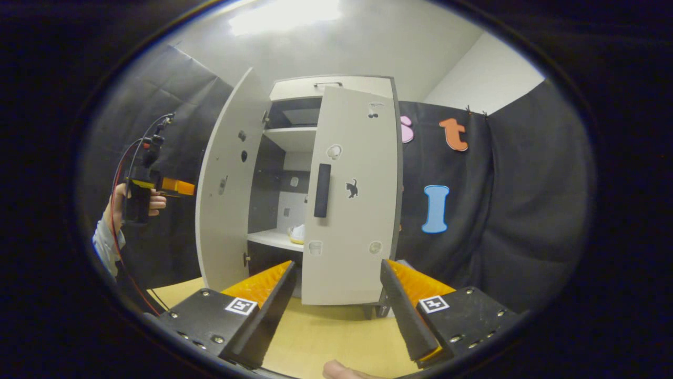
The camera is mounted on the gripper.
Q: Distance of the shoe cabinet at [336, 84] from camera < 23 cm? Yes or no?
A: No.
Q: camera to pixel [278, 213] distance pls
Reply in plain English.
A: Maybe 81.7 cm.
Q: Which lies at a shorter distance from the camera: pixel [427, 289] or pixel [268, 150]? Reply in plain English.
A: Looks like pixel [427, 289].
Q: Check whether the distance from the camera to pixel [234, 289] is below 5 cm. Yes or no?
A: No.
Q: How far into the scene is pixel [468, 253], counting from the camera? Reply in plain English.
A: Pixel [468, 253] sits about 81.3 cm away.
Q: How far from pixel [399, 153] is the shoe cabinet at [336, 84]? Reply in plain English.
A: Best guess: 43.8 cm.
